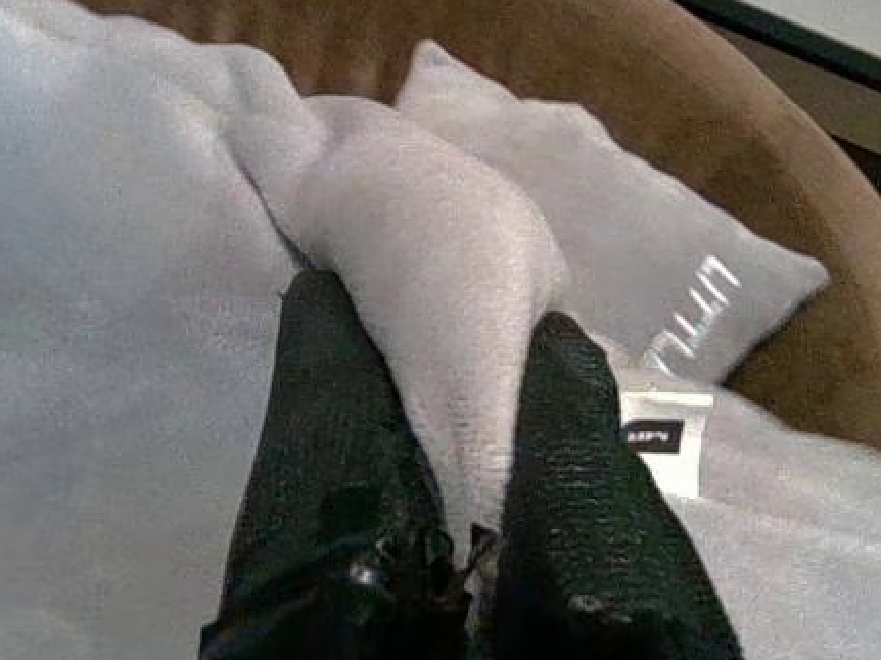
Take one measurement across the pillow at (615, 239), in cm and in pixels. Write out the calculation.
Real size ≈ 26.5 cm
Endpoints: (397, 97), (764, 336)
Size in the image = √((764 - 397)² + (336 - 97)²) = 438 px
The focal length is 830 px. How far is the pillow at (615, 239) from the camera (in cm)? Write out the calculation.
Distance = focal length · real size / size in the image = 830 · 26.5 / 438 = 50.2 cm
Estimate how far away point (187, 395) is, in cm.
10.3
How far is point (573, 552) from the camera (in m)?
0.054
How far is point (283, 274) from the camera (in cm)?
9.9
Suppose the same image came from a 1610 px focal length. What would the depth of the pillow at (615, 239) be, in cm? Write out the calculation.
Distance = focal length · real size / size in the image = 1610 · 26.5 / 438 = 97.4 cm
